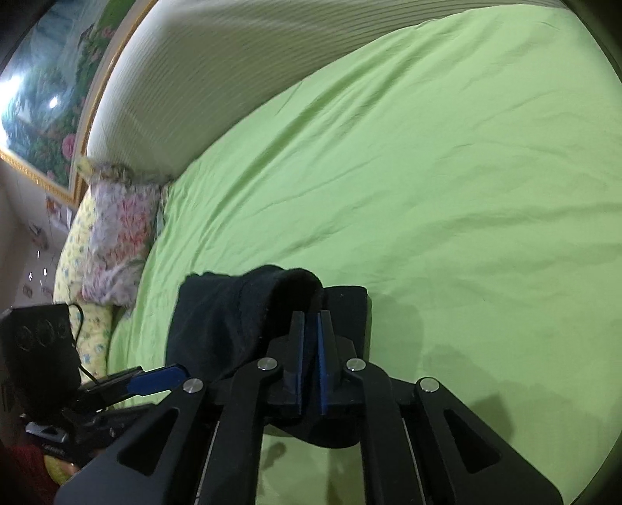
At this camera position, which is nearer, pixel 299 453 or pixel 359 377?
pixel 359 377

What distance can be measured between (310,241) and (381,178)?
0.319ft

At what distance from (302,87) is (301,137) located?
0.458 feet

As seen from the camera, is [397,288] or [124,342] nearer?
[397,288]

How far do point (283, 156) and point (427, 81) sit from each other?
240mm

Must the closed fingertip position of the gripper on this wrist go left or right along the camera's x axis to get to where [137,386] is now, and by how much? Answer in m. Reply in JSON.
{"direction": "left", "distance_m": 0.116}

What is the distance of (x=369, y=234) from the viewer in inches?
8.08

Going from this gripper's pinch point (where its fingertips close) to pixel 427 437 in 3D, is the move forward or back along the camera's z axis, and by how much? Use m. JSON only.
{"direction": "back", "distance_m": 0.084}

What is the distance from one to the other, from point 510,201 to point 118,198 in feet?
2.750

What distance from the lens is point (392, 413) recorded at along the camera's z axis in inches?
2.03

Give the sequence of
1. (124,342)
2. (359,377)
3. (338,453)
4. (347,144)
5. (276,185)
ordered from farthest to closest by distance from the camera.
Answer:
1. (124,342)
2. (276,185)
3. (347,144)
4. (338,453)
5. (359,377)

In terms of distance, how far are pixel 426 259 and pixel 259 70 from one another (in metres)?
0.452

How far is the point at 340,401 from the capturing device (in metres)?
0.061

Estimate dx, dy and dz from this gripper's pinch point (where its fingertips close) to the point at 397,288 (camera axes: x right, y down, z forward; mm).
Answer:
(66, -12, 42)

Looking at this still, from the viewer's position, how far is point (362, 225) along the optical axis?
213 mm

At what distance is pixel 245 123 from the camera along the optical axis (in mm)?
424

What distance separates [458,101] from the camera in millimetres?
187

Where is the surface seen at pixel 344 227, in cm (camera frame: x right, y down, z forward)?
(3.2, -2.7, 22.5)

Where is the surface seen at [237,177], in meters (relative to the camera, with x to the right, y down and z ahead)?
(-0.126, -0.136, 0.380)

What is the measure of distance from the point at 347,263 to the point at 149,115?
57.6 cm

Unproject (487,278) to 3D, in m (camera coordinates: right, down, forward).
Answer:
(0.124, 0.016, 0.131)

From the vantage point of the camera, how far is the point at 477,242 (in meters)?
0.146

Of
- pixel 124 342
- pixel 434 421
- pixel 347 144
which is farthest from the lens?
pixel 124 342

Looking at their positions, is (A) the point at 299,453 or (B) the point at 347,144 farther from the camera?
(B) the point at 347,144

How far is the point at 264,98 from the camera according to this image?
0.406 m

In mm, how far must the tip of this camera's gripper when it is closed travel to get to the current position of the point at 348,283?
78

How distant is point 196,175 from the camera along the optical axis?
1.651 ft
